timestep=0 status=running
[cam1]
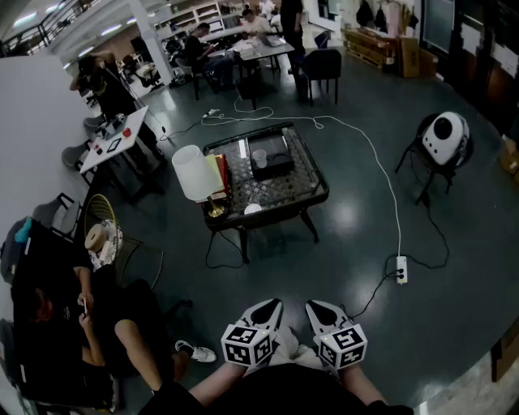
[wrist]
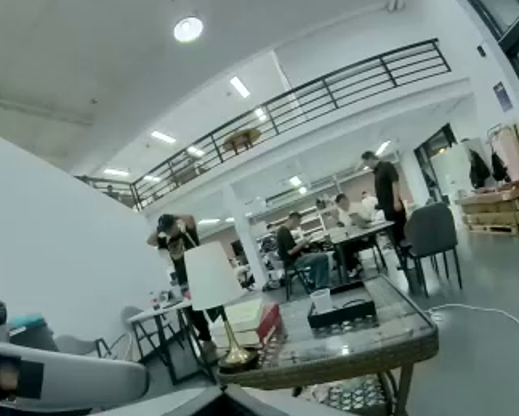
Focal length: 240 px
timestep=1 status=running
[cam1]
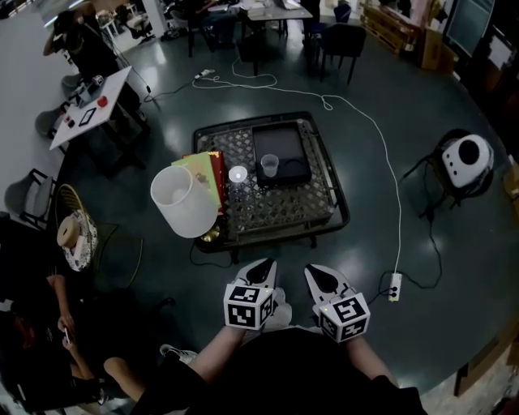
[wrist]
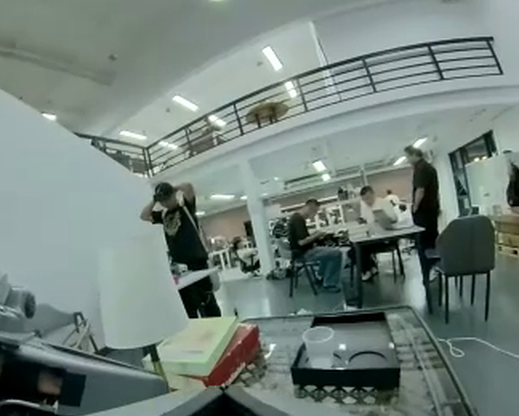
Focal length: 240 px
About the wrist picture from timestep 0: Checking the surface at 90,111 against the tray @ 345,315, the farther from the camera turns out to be the surface at 90,111.
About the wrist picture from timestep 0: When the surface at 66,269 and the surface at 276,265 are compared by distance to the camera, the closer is the surface at 66,269.
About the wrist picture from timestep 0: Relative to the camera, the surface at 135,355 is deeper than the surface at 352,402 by 1.5 meters.
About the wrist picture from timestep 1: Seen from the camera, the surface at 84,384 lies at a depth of 0.1 meters.
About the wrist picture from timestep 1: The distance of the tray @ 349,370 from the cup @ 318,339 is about 0.1 meters.
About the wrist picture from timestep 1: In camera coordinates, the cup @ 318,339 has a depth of 0.5 meters.
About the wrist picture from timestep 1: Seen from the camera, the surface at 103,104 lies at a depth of 5.5 meters.
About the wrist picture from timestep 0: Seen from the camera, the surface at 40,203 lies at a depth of 2.1 meters.
